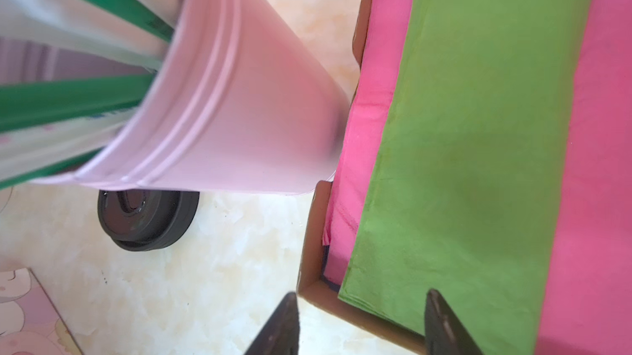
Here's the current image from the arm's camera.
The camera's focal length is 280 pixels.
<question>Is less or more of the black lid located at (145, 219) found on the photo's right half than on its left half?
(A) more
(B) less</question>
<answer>B</answer>
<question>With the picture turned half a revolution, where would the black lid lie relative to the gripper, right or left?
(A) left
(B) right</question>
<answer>B</answer>
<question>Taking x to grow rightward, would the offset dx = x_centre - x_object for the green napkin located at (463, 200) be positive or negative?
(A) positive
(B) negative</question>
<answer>B</answer>
